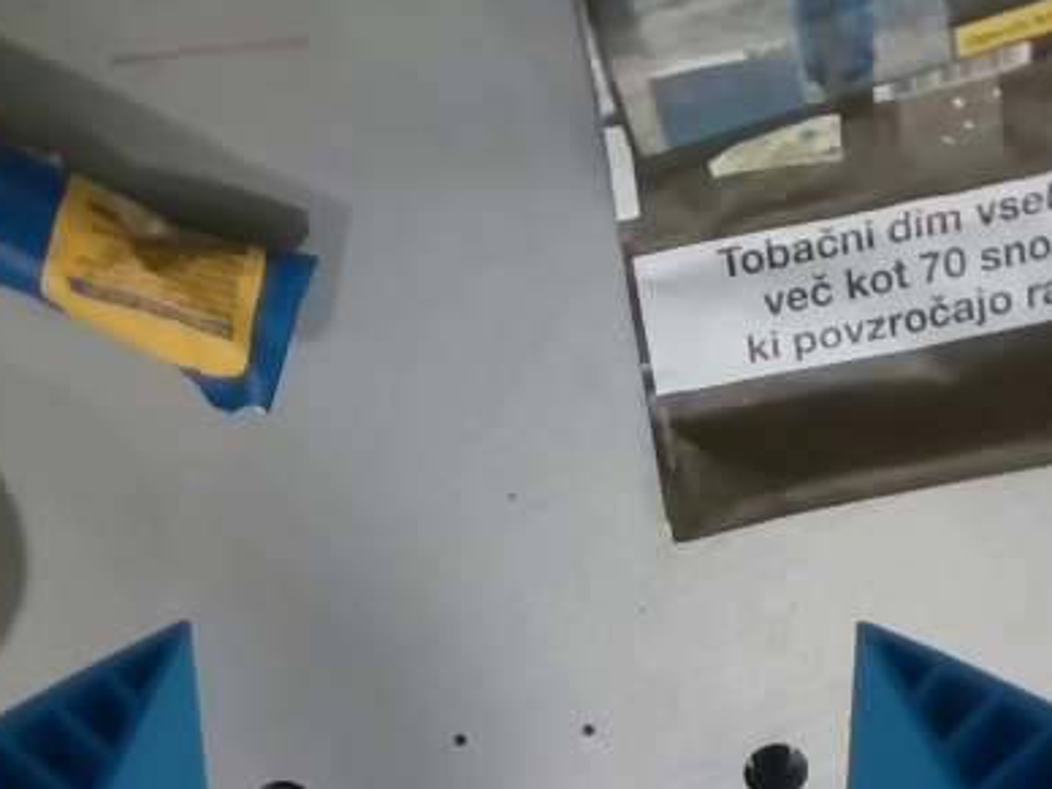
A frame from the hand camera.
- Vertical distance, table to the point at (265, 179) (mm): 0
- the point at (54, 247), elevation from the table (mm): 33
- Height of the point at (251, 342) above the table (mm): 28
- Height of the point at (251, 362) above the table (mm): 29
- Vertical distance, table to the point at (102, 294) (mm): 33
